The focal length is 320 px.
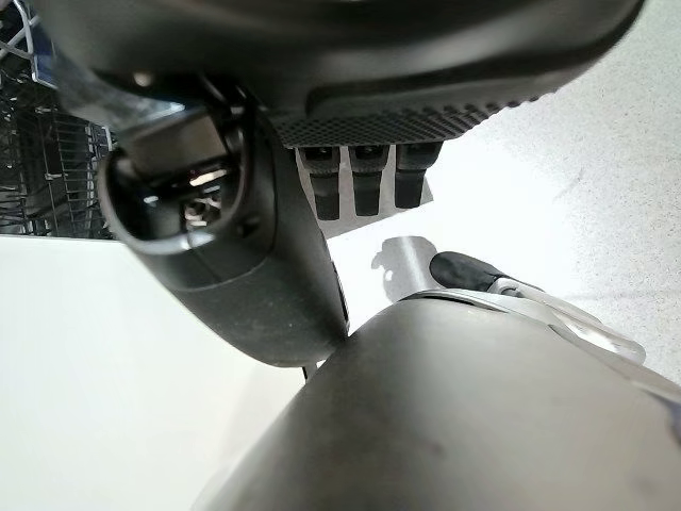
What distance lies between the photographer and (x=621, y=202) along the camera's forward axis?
0.53 metres

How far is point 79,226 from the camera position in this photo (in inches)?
18.85

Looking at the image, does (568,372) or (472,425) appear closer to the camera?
(472,425)

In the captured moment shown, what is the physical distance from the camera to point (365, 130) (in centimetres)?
7.7

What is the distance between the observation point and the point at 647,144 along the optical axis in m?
0.52

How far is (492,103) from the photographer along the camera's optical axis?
6.9 cm

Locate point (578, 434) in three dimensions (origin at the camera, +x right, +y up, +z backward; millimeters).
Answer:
(78, -55, -106)

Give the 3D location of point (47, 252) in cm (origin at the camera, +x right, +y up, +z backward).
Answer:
(-27.9, 1.3, -30.5)

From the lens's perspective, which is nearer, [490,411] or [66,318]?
[490,411]

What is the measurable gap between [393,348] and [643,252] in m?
0.64

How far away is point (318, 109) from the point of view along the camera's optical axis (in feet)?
0.21

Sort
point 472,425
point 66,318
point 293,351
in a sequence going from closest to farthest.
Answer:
point 472,425, point 293,351, point 66,318

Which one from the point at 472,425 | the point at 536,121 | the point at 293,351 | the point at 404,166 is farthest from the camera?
the point at 536,121

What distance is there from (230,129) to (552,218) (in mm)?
637

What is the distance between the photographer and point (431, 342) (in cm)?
9.2

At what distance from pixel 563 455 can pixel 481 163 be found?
595mm

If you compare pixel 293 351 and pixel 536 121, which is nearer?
pixel 293 351

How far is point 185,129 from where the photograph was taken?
0.163 ft

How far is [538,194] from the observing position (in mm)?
564

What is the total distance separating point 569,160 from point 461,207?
0.19 meters

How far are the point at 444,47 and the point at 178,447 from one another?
0.43 m

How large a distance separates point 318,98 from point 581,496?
112 millimetres

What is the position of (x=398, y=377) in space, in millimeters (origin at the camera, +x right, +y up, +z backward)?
(13, -26, -75)
